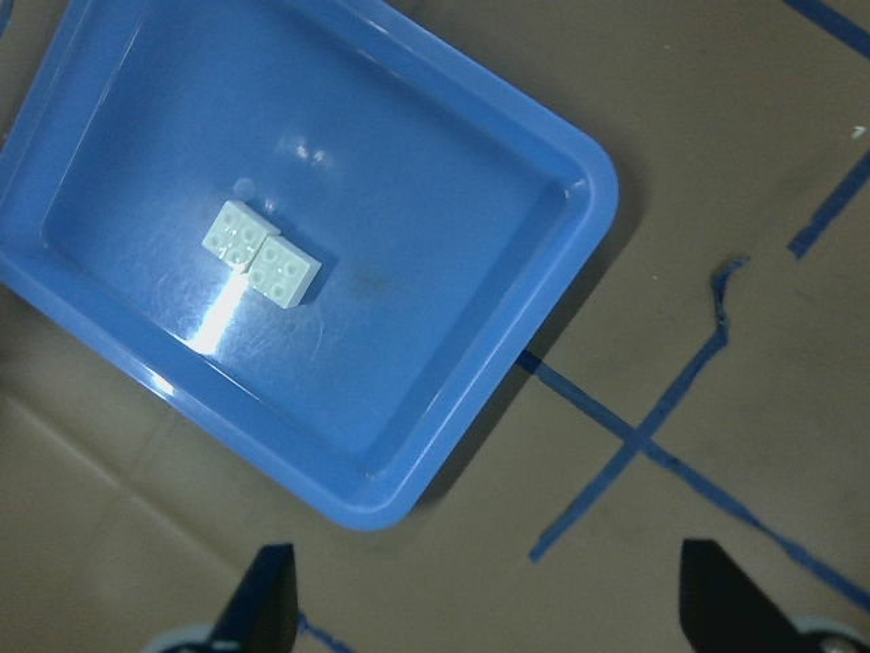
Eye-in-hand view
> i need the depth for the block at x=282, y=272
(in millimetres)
It's 379 millimetres away.
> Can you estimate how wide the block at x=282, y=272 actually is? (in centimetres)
That'd be about 4 centimetres.
